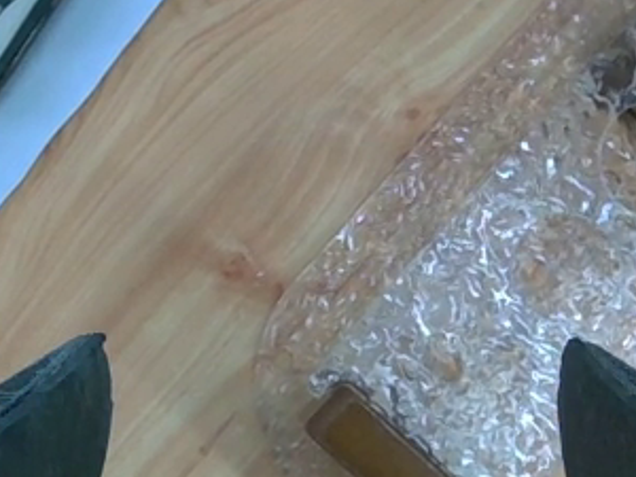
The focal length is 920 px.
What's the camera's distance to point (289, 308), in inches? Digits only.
14.0
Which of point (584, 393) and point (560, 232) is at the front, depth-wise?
point (584, 393)
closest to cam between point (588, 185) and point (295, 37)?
point (588, 185)
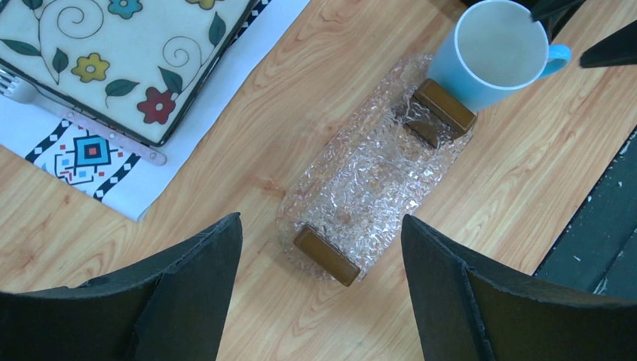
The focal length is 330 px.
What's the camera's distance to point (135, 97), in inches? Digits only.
13.3
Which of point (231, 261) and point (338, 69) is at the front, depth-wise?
point (231, 261)
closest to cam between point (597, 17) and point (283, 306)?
point (283, 306)
